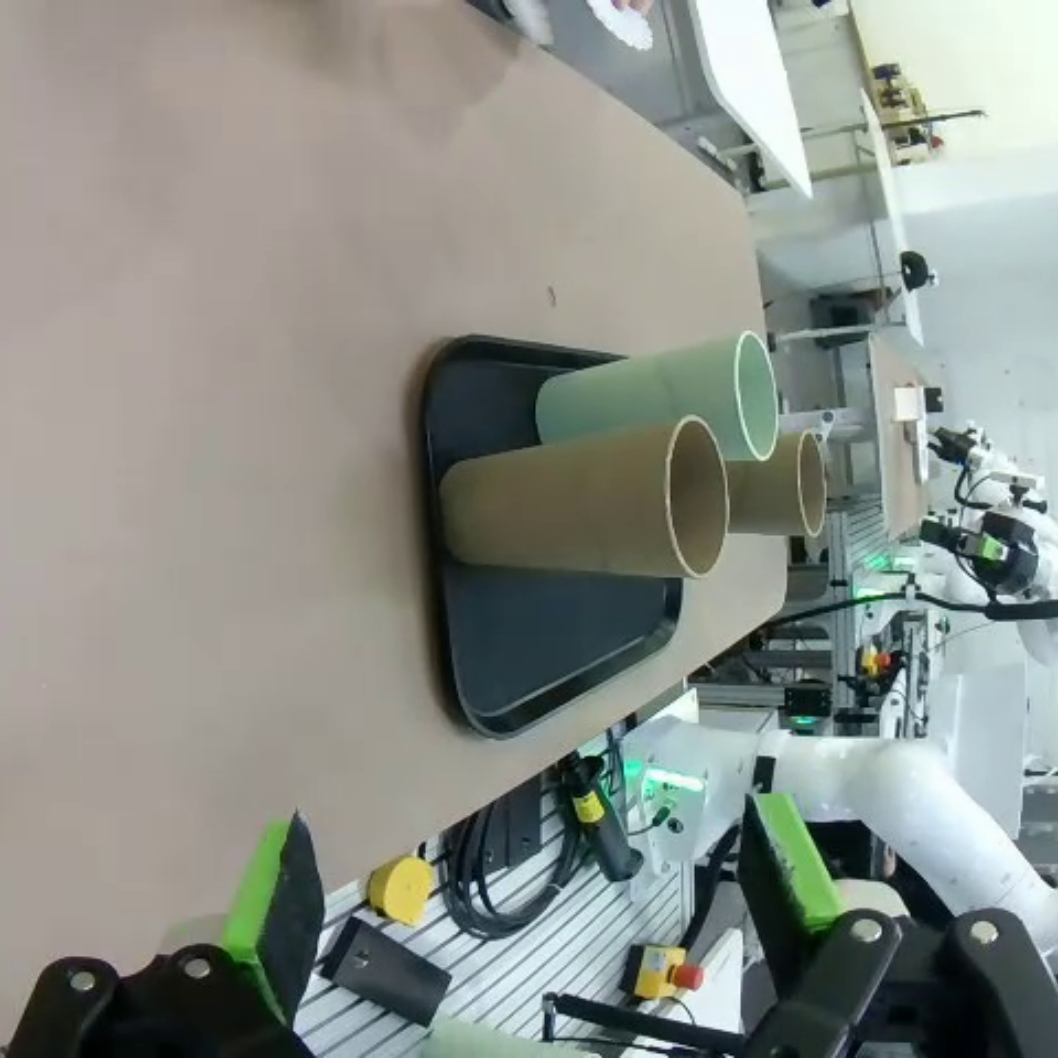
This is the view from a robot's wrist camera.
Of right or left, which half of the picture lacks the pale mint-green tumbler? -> left
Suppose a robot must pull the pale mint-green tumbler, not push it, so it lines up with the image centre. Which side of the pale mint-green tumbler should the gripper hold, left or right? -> left
